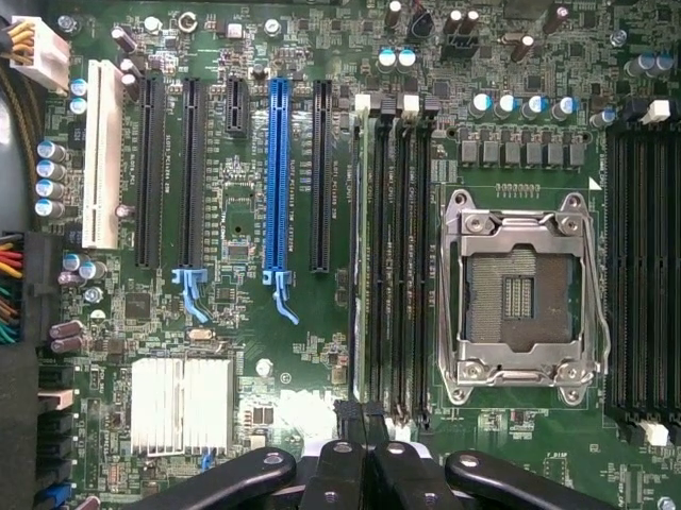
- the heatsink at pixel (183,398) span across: 0.05 m.
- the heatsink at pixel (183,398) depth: 0.19 m.
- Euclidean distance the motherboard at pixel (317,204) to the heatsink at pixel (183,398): 0.11 m.
